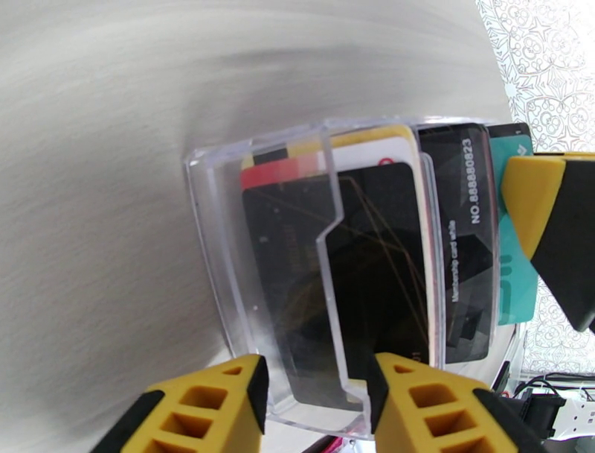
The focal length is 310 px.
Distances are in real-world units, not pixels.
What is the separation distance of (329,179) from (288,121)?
0.050 m

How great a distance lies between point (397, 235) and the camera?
78mm

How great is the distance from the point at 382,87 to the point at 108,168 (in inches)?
5.95

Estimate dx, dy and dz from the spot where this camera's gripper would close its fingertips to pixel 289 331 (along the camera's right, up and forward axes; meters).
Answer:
(-0.008, 0.014, 0.004)

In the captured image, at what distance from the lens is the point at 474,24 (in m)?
0.384

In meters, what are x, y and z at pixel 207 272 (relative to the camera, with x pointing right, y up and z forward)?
(-0.032, -0.016, 0.096)

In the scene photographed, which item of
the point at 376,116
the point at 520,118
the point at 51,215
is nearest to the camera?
the point at 51,215

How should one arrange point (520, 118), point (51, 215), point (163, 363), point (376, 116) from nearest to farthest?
1. point (51, 215)
2. point (163, 363)
3. point (376, 116)
4. point (520, 118)

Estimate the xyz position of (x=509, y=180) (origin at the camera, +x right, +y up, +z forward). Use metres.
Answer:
(0.076, 0.016, 0.098)

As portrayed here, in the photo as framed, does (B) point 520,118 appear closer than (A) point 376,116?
No

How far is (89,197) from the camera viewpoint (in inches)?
2.79

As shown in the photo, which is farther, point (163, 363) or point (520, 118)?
point (520, 118)

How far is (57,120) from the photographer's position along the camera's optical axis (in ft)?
0.203

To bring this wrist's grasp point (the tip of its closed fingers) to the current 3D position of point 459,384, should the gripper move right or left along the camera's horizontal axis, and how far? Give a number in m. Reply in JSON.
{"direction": "right", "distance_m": 0.036}

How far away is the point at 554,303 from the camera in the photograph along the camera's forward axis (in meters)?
0.505

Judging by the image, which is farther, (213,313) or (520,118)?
(520,118)

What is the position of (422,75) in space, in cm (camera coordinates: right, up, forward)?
(8.8, 11.3, 20.7)

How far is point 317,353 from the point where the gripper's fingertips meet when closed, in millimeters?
8

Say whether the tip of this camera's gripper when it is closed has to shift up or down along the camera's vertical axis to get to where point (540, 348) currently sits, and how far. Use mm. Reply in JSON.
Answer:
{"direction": "down", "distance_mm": 259}

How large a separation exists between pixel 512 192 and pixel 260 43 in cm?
11.3

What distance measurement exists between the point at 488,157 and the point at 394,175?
0.129 feet

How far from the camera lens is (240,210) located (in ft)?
0.304

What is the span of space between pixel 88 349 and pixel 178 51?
9.9 cm

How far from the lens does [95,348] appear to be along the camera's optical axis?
69 mm

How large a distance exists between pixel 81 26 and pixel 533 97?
2.047 ft

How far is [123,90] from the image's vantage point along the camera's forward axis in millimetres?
76

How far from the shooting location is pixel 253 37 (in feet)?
0.353
